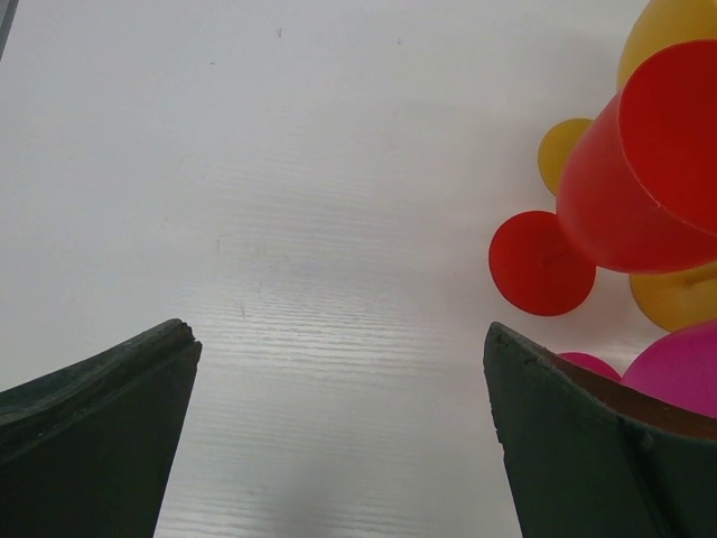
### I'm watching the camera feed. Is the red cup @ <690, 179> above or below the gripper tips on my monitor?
above

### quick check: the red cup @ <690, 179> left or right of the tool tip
right

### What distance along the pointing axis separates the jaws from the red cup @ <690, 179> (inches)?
3.5

